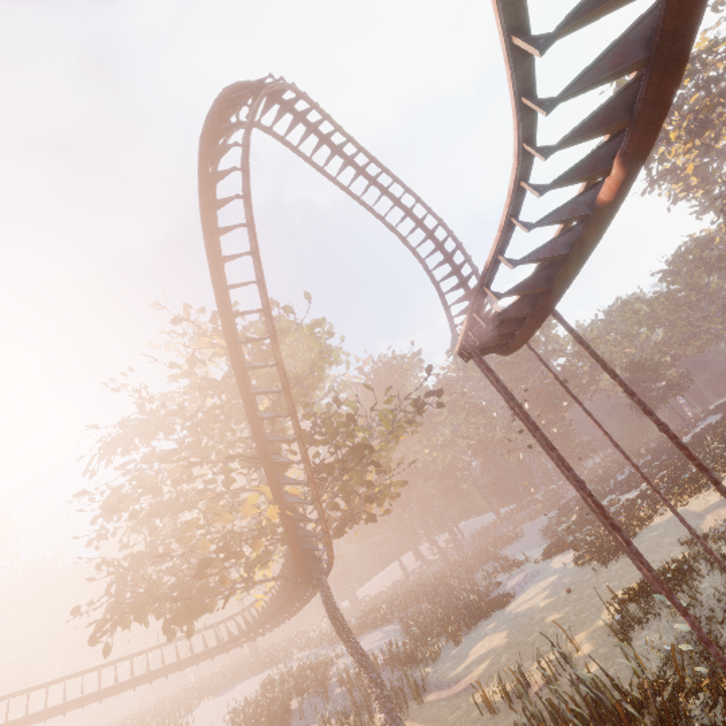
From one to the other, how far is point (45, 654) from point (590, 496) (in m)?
103

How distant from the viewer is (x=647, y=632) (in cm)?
1342

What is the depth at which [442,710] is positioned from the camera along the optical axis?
17.8m

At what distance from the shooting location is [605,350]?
65927 millimetres

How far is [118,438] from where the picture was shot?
1855cm

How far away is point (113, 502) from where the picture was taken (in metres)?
15.3

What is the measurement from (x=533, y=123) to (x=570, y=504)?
52.5m

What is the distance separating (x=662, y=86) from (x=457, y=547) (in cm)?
7264

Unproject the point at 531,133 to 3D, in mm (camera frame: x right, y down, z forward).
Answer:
(2088, -2847, 5123)

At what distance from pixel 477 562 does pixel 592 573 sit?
90.4 feet

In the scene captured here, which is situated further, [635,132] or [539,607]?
[539,607]

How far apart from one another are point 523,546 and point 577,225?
4888cm

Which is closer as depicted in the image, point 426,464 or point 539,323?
point 539,323

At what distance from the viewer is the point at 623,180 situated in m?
5.59

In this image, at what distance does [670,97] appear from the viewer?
4.34 metres

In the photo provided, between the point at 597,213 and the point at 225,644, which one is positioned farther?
the point at 225,644

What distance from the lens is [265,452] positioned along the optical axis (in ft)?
49.7

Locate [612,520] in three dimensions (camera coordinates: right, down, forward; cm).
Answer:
(496, 312, 868)

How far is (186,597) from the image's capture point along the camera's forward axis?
15.9 m

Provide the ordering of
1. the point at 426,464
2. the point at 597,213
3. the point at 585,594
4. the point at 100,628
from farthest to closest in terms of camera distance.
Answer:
the point at 426,464 → the point at 585,594 → the point at 100,628 → the point at 597,213

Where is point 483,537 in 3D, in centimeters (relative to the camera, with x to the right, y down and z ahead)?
(2220, 3182, 8104)

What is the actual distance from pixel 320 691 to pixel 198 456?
59.1 ft

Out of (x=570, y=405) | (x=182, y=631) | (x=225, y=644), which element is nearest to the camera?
(x=182, y=631)
